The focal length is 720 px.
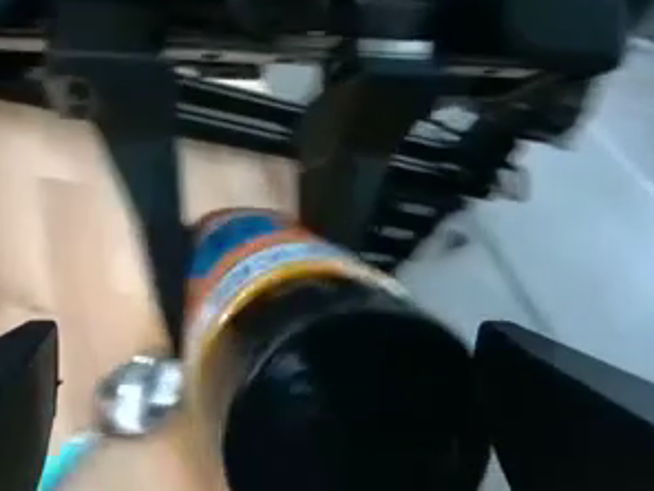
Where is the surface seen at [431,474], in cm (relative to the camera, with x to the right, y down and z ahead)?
(1.5, 3.4, 11.2)

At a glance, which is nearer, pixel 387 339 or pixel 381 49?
pixel 387 339

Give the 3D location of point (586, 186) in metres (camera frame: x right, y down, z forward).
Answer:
(1.181, -0.276, 3.554)

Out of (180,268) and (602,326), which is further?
(602,326)

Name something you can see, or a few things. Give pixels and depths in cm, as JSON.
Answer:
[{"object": "black lid", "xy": [345, 427], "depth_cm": 10.7}]

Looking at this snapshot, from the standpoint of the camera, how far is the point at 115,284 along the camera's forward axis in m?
0.472

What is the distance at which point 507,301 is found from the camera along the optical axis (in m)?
2.489

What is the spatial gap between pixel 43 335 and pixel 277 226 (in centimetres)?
7.6

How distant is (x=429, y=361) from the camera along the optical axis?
10.8 cm

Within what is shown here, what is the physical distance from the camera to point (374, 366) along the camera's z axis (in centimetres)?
10.6

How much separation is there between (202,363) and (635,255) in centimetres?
343.0

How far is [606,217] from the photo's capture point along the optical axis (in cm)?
342.5

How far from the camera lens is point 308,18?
0.579ft

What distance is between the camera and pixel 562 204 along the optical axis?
327.0cm

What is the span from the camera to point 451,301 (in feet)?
7.556

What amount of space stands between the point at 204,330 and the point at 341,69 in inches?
3.60

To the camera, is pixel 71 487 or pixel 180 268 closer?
pixel 180 268
